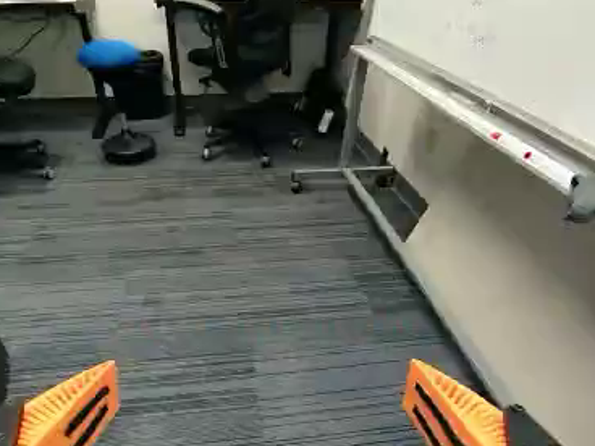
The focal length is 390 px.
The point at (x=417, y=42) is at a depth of 142.9 cm.
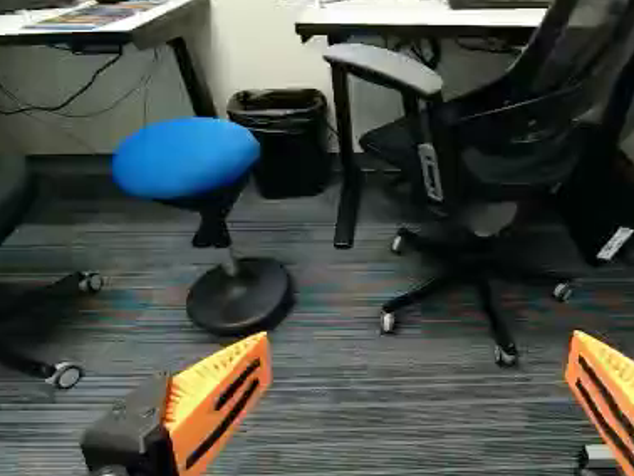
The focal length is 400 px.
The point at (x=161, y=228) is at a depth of 182.6 cm.
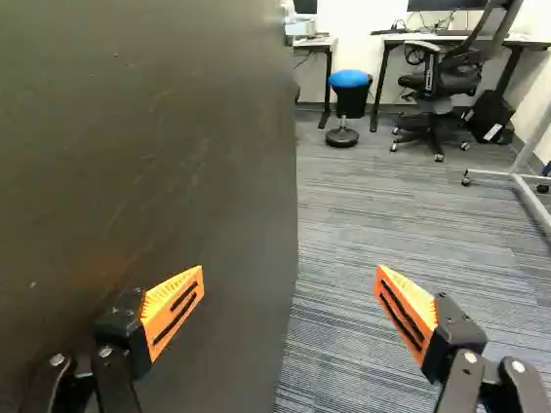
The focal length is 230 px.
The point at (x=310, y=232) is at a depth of 140.1 cm.
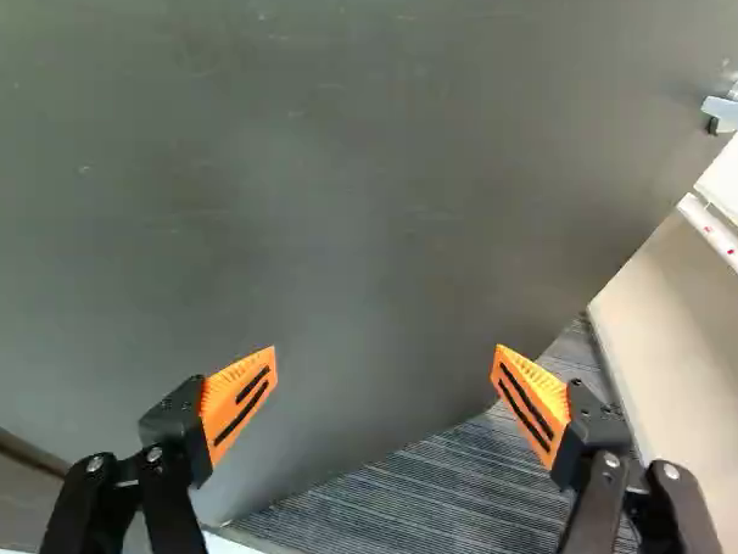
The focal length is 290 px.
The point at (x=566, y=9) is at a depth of 19.4 cm.
